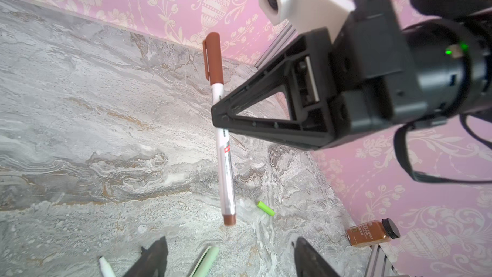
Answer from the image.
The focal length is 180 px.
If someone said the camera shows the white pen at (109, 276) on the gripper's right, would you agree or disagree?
Disagree.

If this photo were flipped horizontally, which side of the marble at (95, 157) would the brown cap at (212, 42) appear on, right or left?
Left.

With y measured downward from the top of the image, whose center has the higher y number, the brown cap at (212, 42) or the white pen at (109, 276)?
The white pen.

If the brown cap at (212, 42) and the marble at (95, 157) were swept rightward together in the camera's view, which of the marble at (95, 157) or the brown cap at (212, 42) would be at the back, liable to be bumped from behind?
The marble.

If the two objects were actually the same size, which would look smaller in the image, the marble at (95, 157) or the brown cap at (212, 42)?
The marble.

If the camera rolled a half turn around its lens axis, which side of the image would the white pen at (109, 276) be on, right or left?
Right.

